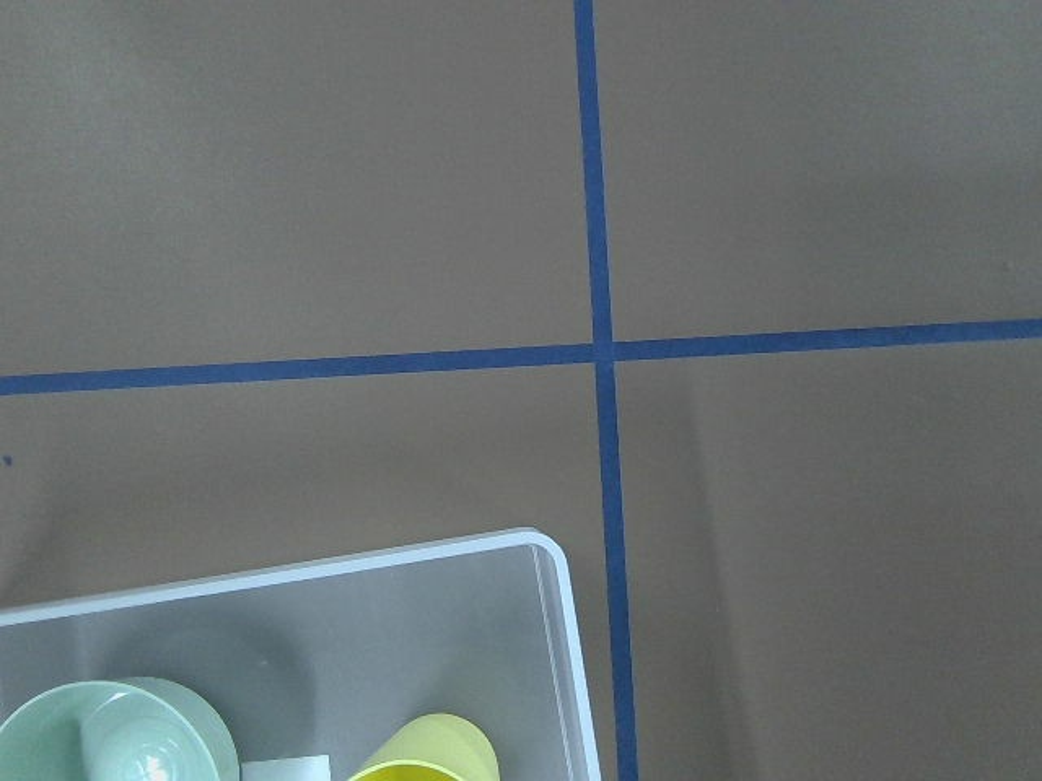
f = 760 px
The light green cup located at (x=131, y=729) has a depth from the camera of 39.0 cm.
